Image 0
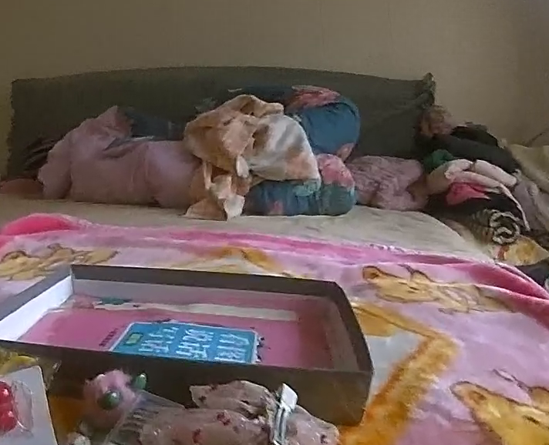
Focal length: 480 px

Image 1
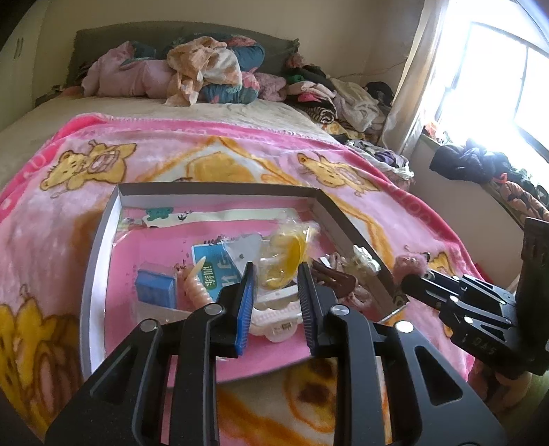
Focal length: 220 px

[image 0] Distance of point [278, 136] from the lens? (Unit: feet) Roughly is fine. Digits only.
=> 5
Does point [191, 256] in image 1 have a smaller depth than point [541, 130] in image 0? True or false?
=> True.
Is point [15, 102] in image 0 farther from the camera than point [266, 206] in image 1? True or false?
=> True.
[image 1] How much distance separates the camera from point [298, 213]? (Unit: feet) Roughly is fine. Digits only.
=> 1
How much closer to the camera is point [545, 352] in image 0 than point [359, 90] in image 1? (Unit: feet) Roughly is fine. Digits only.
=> 4
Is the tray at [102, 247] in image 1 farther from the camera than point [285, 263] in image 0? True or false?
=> False.
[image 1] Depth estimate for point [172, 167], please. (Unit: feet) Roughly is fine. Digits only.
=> 1
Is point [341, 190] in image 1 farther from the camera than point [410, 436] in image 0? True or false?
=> True.
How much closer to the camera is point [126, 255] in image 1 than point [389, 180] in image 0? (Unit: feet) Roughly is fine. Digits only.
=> 5
